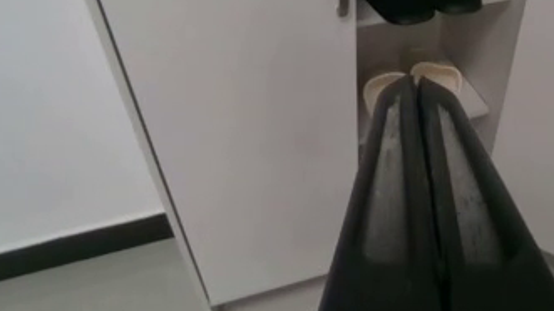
Along the camera's viewing axis, pixel 280,144 is 0.707 m out.
Along the camera's viewing axis, pixel 0,99 is 0.931 m out.
Along the camera's viewing axis, pixel 518,147 is 0.814 m out.
Along the camera's viewing axis, pixel 290,50 is 0.611 m out.
Along the camera's viewing axis, pixel 59,268 is 1.195 m out.
Along the camera's viewing axis, pixel 37,20 is 0.852 m out.
